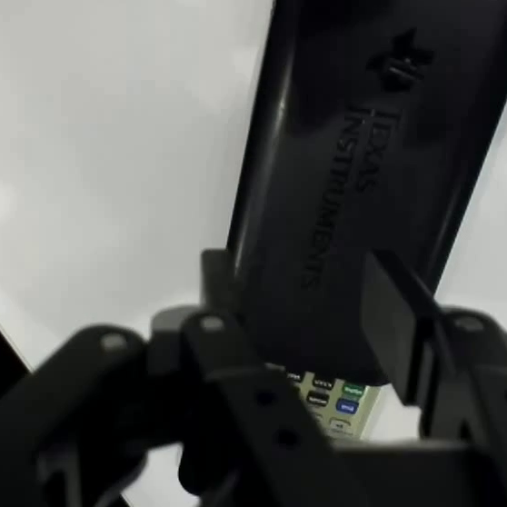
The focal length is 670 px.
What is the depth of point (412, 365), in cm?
13.8
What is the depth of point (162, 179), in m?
0.281
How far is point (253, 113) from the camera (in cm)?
25.8
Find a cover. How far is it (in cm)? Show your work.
Pixel: (369, 145)
Opposite edges: (253, 104), (485, 156)
Size in pixels = sqrt((485 - 253)^2 + (156 - 104)^2) = 238 px
True size ≈ 8.7 cm
Distance from the camera = focal length * true size / size in pixels = 670 * 8.7 / 238 = 24.5 cm
